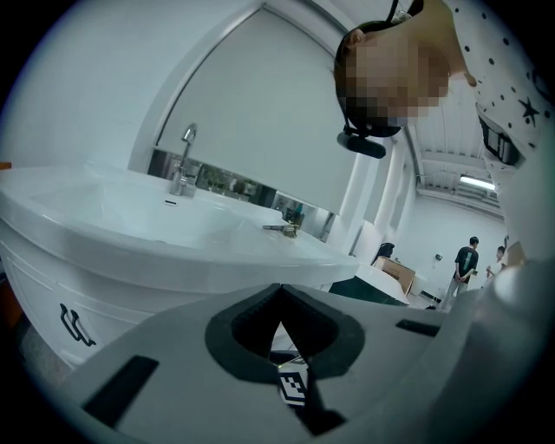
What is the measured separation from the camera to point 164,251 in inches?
4.29

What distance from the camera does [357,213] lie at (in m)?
1.166

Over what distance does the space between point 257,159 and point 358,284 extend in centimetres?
85.8

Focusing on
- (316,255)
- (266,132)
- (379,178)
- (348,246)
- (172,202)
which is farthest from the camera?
(379,178)

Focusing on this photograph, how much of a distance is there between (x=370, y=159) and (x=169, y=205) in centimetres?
156.5

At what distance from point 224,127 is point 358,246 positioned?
89.63 inches

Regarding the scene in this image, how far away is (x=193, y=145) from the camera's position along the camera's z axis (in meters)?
0.568

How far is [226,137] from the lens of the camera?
0.632 meters

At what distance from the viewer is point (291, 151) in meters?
0.834

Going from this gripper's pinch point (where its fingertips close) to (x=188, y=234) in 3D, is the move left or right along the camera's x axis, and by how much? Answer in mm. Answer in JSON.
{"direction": "left", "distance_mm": 312}

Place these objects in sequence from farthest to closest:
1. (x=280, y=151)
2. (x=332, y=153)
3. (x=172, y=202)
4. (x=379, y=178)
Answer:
1. (x=379, y=178)
2. (x=332, y=153)
3. (x=280, y=151)
4. (x=172, y=202)

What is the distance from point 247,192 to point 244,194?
3.7 cm

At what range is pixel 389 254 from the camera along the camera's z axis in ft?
5.337

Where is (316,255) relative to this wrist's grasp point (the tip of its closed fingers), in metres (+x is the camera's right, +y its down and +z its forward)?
(0.099, 0.042, 0.229)

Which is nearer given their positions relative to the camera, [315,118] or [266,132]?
[266,132]

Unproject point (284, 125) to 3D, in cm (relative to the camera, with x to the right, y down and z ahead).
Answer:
(4.6, -62.3, 75.5)

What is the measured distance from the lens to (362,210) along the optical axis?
3.896 feet

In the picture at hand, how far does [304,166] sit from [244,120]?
50.6cm

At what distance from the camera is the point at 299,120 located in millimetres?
792

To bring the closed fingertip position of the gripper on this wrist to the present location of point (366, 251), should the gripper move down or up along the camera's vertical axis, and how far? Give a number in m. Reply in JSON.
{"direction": "down", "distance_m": 0.433}

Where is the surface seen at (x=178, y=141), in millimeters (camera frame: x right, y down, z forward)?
(-509, -404, 524)

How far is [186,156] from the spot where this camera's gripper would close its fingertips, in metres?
0.538

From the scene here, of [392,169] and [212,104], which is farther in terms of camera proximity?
[392,169]

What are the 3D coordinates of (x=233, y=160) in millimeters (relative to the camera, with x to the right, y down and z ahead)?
(-245, -336, 689)

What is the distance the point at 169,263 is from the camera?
0.362 feet

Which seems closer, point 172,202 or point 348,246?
point 172,202

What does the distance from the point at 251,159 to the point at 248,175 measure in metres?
0.100
